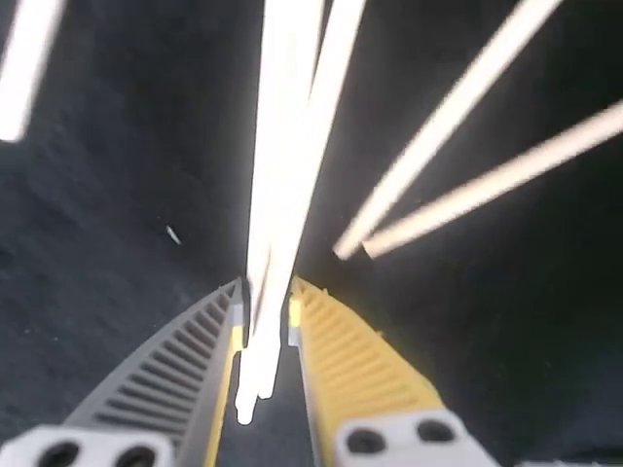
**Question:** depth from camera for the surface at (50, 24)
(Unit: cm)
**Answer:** 9.2 cm

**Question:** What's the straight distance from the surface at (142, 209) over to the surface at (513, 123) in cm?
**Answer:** 9.4 cm

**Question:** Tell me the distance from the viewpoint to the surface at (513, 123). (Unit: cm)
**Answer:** 10.7 cm

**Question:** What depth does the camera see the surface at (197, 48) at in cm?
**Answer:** 9.5 cm

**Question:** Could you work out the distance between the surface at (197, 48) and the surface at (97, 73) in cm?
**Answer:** 2.3 cm

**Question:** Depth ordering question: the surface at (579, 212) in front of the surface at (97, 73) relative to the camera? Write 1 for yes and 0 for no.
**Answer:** 0

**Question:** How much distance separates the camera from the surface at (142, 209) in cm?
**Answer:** 11.3 cm

